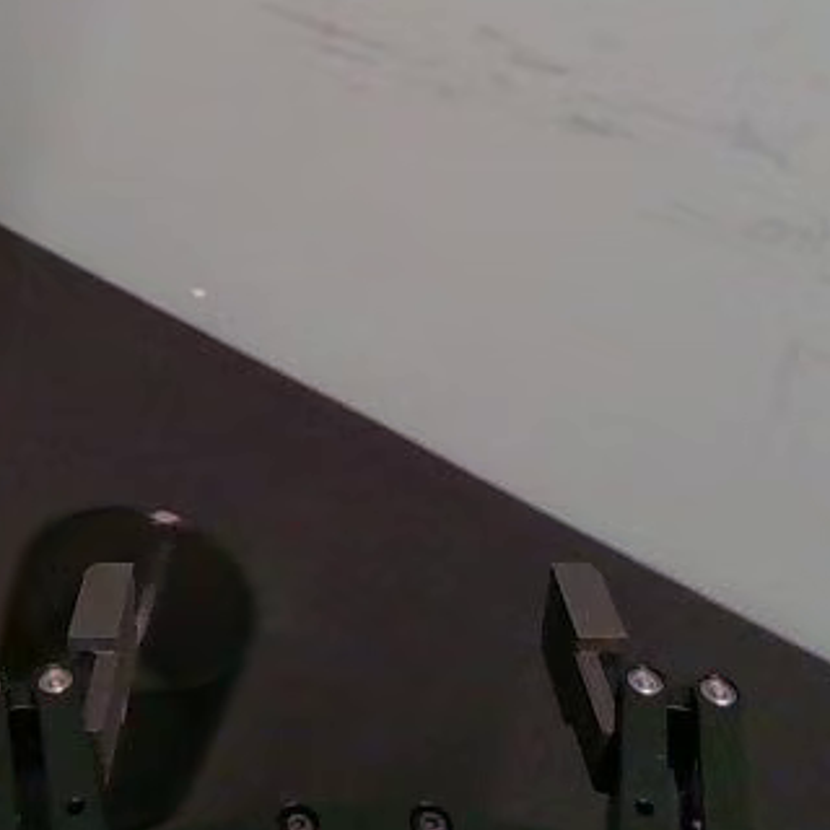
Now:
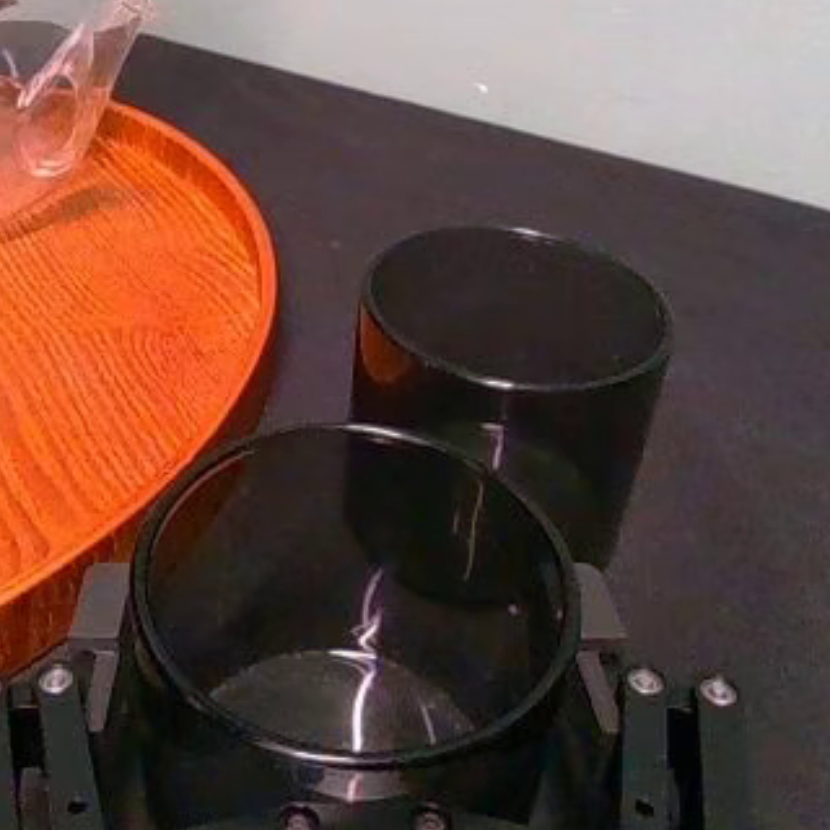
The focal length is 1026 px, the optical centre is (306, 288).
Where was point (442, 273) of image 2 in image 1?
[96, 537]
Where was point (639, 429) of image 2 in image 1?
[219, 705]
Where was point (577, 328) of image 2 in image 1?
[198, 597]
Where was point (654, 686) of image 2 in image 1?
on the gripper
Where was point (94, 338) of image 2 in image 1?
out of view
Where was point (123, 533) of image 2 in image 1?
out of view
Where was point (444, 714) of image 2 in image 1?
out of view
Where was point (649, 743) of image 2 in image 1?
on the gripper
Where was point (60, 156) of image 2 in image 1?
out of view
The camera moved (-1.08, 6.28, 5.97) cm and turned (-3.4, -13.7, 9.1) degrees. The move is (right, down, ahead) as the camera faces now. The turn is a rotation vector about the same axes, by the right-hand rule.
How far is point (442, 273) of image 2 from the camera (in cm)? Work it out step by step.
Match in image 1: (96, 537)
Lens distortion: small
With the camera's turn undone = (96, 537) rotated by (3.4, 13.7, -9.1) degrees = (380, 480)
Shift in y = 480 - 273 = 207 px
Pixels from centre = 480 - 288 = 192 px
Depth = (focal length * move down - pixels from centre * move ahead) / shift = (1026 * 6.28 - 192 * 5.97) / 207 = (6443.28 - 1146.24) / 207 = 5297.04 / 207 = 25.6 cm
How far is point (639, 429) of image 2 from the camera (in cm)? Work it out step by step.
Match in image 1: (219, 705)
Lens distortion: small
With the camera's turn undone = (219, 705) rotated by (3.4, 13.7, -9.1) degrees = (526, 631)
Shift in y = 631 - 429 = 202 px
Pixels from centre = 631 - 288 = 343 px
Depth = (focal length * move down - pixels from centre * move ahead) / shift = (1026 * 6.28 - 343 * 5.97) / 202 = (6443.28 - 2047.71) / 202 = 4395.57 / 202 = 21.8 cm
